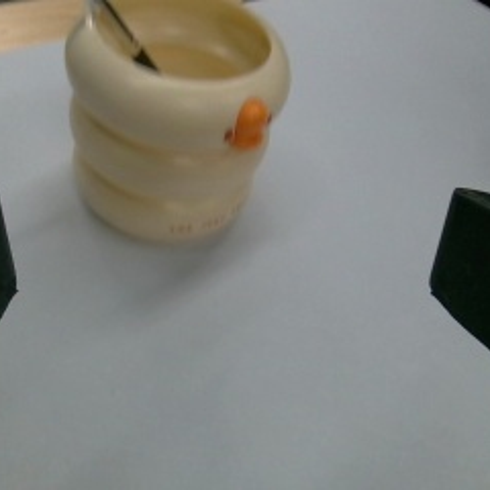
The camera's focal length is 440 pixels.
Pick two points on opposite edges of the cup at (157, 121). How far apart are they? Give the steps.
Real size ≈ 9.1 cm
Opposite edges: (70, 121), (270, 121)
Size in the image = 270 - 70 = 200 px
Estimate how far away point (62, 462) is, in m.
0.176
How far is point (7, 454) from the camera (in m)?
0.173
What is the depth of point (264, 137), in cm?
20.6
